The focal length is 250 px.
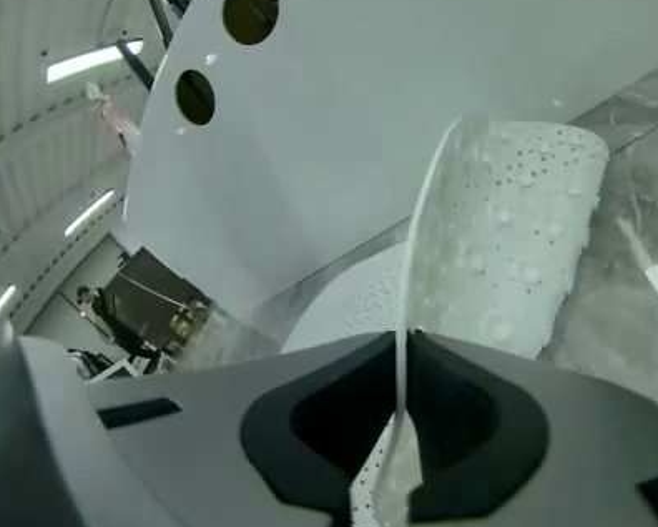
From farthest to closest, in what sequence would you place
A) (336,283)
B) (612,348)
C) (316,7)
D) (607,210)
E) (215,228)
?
(215,228) → (336,283) → (316,7) → (607,210) → (612,348)

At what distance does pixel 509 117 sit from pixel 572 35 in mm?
158

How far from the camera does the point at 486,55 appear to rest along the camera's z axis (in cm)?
21.8

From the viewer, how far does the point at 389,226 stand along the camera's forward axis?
0.502 meters

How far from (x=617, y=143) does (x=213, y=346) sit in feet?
4.626

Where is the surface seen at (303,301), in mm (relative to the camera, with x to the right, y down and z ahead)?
(-64, 94, 648)

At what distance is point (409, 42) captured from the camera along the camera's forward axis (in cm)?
24.8

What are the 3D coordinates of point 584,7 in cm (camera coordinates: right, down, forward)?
(30.7, -32.8, 10.3)

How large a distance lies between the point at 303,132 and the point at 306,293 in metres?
0.391

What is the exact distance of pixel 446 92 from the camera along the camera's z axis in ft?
0.914

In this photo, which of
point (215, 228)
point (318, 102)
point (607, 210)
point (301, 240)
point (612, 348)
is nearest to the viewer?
point (612, 348)

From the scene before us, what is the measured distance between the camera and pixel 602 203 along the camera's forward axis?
14.8 cm

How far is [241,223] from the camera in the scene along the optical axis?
64.5cm

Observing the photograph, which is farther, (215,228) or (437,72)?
(215,228)

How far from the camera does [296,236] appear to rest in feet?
2.018

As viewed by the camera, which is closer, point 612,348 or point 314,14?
point 612,348

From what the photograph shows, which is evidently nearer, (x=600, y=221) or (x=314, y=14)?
(x=600, y=221)

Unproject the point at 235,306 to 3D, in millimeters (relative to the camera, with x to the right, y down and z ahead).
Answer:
(-367, 171, 1024)

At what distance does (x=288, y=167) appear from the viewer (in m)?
0.476

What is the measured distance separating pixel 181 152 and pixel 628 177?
78.7cm

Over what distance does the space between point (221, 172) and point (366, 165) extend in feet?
1.085

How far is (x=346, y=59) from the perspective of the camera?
29.6 cm

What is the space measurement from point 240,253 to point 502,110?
2.368ft
